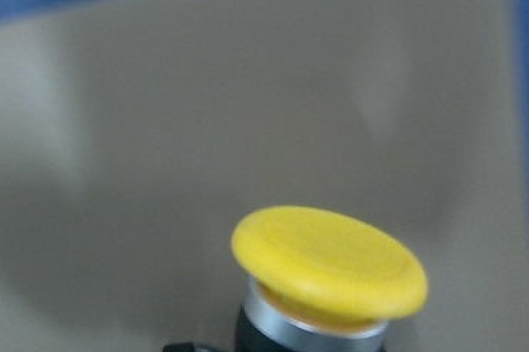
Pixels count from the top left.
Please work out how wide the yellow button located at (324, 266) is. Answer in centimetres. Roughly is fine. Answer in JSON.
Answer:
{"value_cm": 4}
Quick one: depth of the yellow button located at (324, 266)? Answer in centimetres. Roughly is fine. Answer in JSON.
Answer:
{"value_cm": 14}
